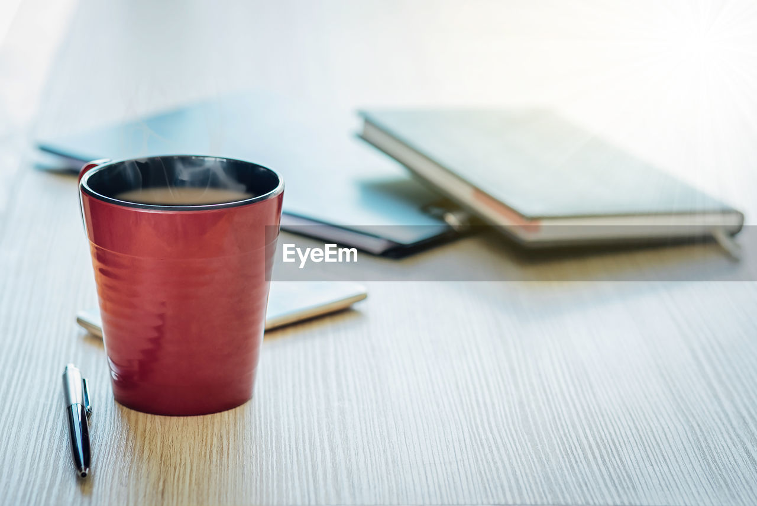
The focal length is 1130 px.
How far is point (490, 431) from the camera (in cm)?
50.8
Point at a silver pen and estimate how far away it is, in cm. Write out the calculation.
Location: (78, 416)
Endpoints: (72, 364), (83, 477)
Size in pixels = sqrt((83 - 72)^2 + (477 - 364)^2) = 114 px
True size ≈ 4.9 cm
Distance from the camera = focal length * true size / size in pixels = 1130 * 4.9 / 114 = 48.6 cm
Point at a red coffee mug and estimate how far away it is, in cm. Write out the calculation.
Location: (181, 280)
Endpoints: (176, 157), (185, 414)
Size in pixels = sqrt((185 - 176)^2 + (414 - 157)^2) = 257 px
True size ≈ 10.8 cm
Distance from the camera = focal length * true size / size in pixels = 1130 * 10.8 / 257 = 47.5 cm
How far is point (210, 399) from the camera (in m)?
0.497
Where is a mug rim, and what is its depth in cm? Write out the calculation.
Location: (178, 208)
Endpoints: (78, 183), (283, 186)
Size in pixels = sqrt((283 - 78)^2 + (186 - 183)^2) = 205 px
True size ≈ 8.5 cm
Distance from the camera = focal length * true size / size in pixels = 1130 * 8.5 / 205 = 46.9 cm
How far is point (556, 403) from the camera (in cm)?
53.5
